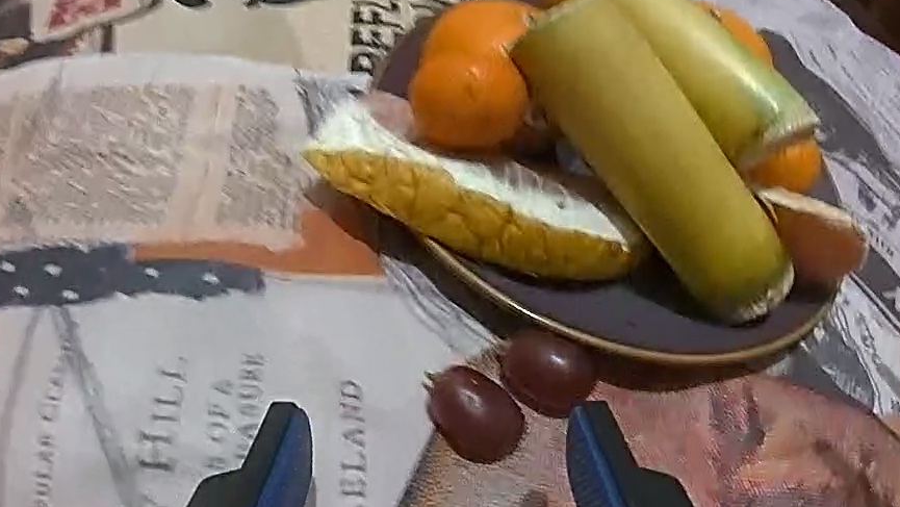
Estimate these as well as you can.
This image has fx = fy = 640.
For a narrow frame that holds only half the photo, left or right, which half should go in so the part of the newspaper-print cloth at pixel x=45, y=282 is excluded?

Right.

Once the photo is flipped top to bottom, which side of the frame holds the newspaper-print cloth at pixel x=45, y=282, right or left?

Left.

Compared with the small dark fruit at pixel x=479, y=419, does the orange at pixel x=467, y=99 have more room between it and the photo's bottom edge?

Yes.

